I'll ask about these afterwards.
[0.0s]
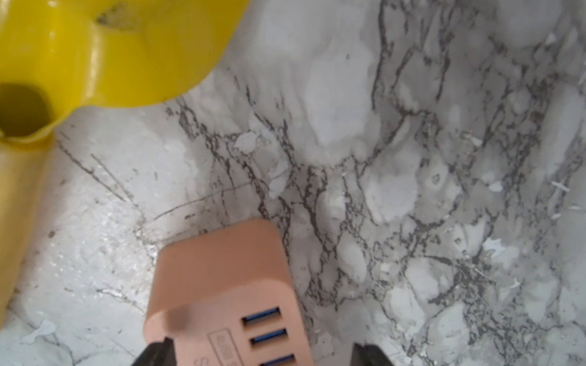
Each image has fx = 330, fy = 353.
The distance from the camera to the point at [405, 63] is 11.3 centimeters.
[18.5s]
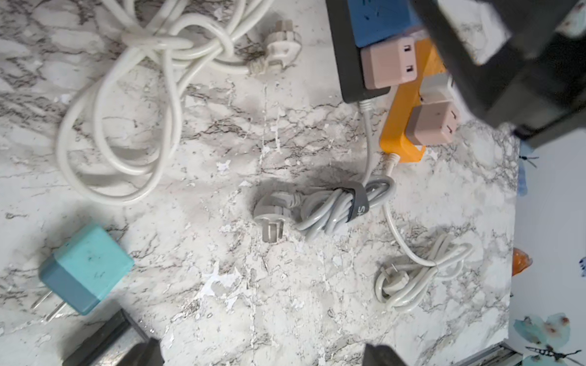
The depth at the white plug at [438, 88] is 40.8 centimeters.
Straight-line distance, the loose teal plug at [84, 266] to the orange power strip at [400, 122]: 36.4 centimeters.
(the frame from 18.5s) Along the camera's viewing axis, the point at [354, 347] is 42.1 centimeters out.
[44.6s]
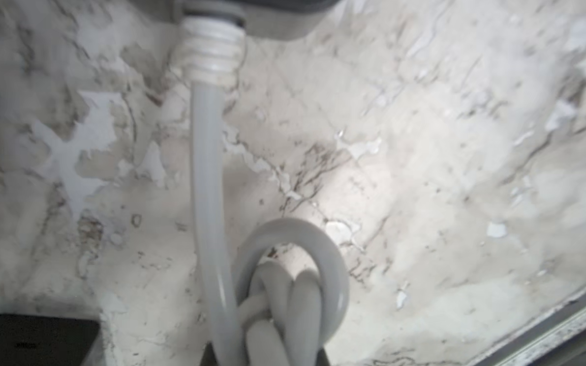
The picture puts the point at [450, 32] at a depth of 10.4 centimeters.
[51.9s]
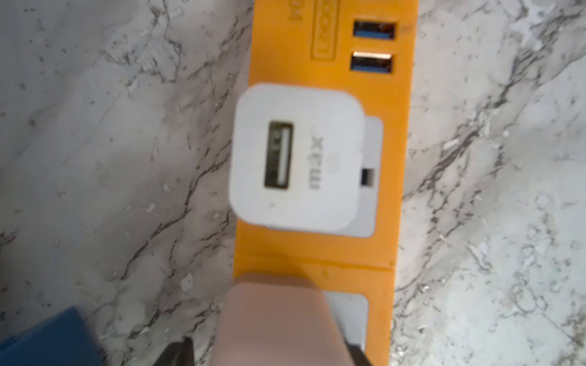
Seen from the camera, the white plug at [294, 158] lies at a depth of 6.4 centimeters.
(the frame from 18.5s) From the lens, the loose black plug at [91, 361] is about 21.7 centimeters away.
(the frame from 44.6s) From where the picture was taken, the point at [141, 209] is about 11.7 centimeters away.
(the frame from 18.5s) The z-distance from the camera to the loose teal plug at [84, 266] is 21.0 centimeters.
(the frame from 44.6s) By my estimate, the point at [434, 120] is 11.5 centimeters from the camera.
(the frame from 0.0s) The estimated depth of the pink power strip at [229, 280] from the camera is 10.1 centimeters.
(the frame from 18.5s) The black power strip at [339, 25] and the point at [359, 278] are 27.8 centimeters apart.
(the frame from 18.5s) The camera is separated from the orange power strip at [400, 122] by 42.2 centimeters.
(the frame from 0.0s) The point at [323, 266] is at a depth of 14.4 centimeters.
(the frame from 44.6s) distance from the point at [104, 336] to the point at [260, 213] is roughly 8.8 centimeters
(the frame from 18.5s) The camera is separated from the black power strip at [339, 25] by 36.0 centimeters.
